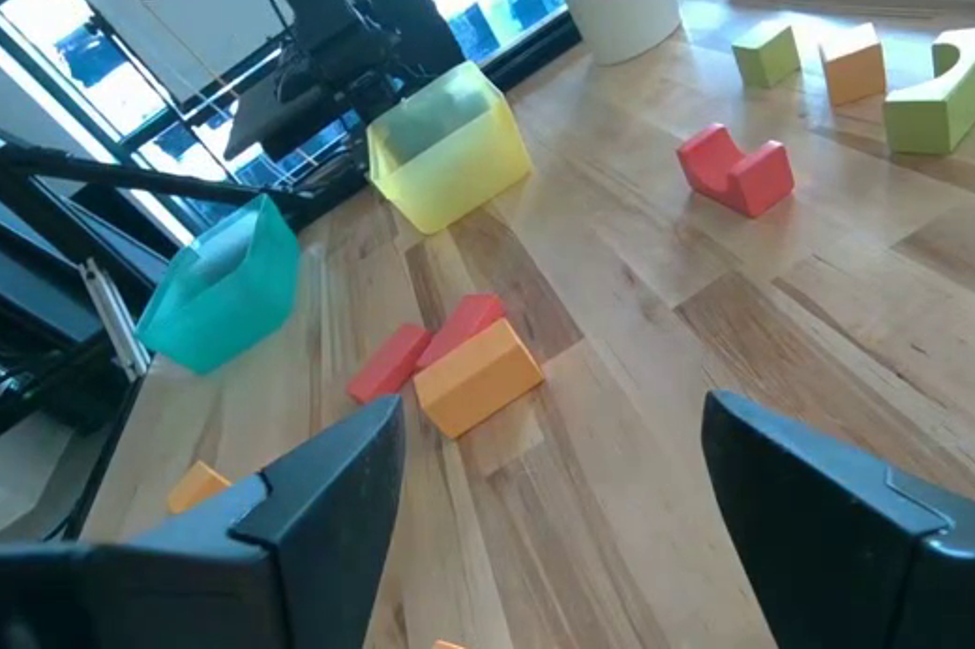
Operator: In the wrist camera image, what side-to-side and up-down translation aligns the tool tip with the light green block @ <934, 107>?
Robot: Right 190 millimetres, up 47 millimetres
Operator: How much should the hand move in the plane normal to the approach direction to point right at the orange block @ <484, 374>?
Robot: Left 20 millimetres, down 83 millimetres
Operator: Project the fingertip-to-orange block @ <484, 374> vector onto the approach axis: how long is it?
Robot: ~186 millimetres
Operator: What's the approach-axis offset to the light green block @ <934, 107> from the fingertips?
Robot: ~201 millimetres
